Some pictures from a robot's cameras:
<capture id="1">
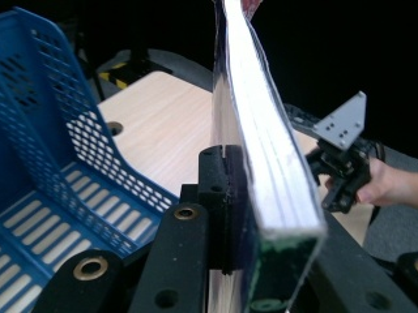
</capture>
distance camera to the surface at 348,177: 372mm
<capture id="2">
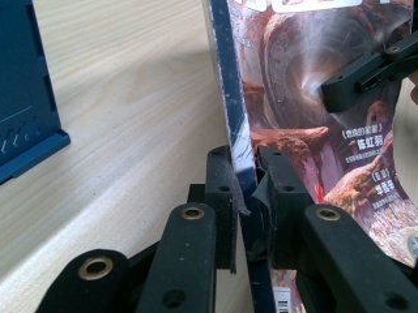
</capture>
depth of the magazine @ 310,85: 178mm
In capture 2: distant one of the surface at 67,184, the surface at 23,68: the surface at 67,184
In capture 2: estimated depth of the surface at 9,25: 120mm
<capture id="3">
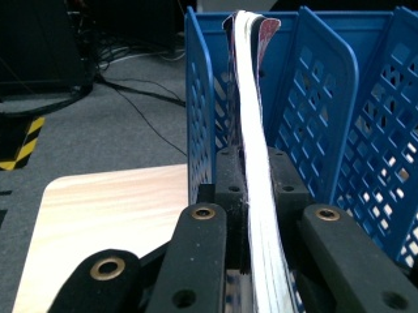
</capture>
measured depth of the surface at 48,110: 1452mm
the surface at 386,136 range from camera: 238mm
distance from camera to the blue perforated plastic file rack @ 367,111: 258mm
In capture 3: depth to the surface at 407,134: 216mm
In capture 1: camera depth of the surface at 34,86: 396mm
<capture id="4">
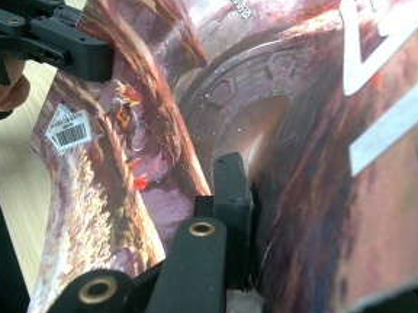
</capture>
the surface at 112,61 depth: 174mm
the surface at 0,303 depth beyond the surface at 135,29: 135mm
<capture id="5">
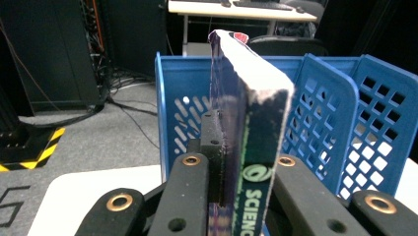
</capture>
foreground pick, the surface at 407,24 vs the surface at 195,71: the surface at 195,71
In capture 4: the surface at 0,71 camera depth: 188mm
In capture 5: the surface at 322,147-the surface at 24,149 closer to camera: the surface at 322,147
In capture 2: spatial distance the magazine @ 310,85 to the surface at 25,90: 160mm
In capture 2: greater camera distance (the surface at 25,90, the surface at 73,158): the surface at 73,158
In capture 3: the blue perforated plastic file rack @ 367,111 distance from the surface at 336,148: 114mm
